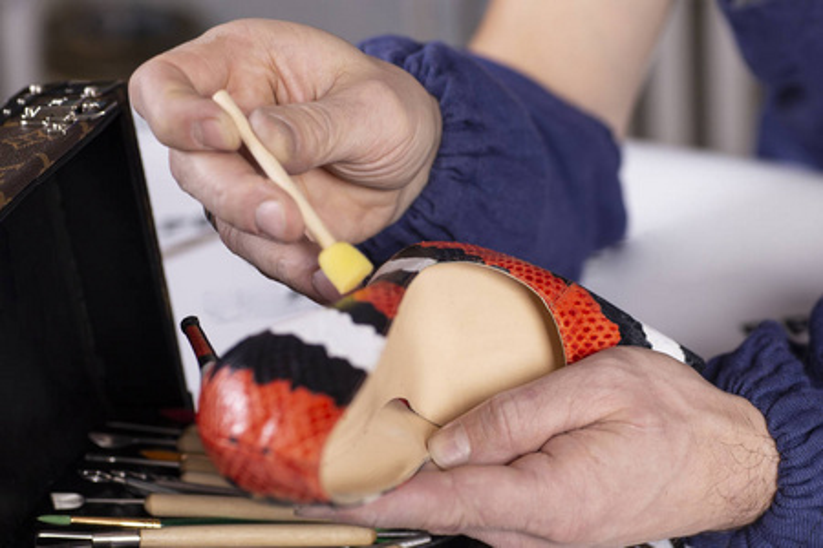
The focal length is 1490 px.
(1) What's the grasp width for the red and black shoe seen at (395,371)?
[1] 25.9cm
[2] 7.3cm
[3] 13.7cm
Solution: 2
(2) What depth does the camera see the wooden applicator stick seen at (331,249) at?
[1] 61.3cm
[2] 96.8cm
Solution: 1
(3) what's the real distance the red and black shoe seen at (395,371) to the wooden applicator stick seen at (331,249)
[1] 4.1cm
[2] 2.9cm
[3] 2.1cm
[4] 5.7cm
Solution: 4
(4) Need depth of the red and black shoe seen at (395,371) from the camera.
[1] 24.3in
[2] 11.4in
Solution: 1
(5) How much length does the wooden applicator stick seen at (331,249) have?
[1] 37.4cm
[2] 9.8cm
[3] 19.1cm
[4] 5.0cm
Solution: 2
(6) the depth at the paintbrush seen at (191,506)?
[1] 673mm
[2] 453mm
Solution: 1
